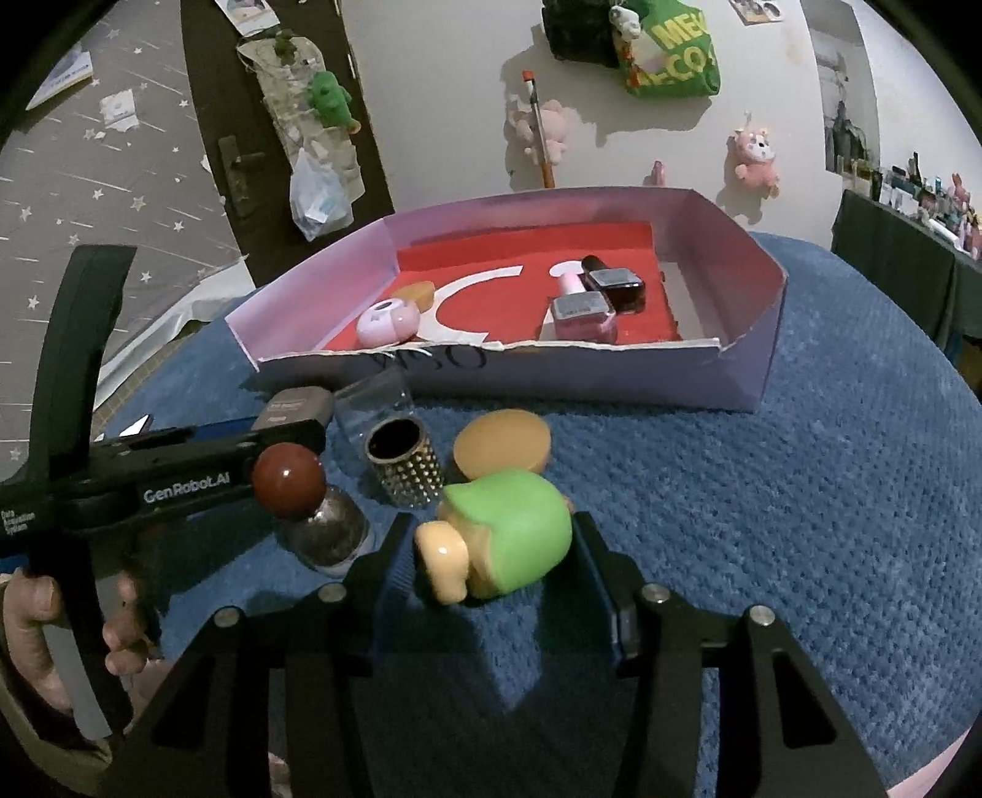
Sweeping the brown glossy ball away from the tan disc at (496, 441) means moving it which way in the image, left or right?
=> left
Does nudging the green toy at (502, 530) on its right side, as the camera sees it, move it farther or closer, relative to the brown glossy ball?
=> closer
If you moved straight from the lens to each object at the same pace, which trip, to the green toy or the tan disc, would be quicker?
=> the green toy
